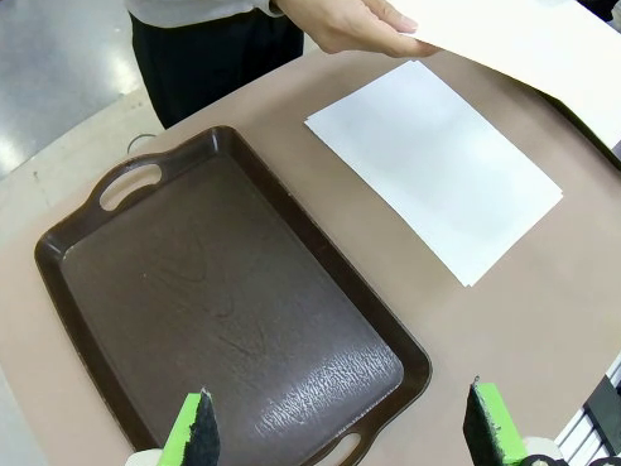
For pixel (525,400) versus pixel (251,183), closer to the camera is pixel (525,400).
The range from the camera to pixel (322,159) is 563mm.
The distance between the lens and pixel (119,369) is 436mm.
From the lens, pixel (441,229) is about 526mm away.
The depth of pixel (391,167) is 561mm.
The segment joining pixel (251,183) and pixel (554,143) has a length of 437mm.
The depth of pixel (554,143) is 595mm.
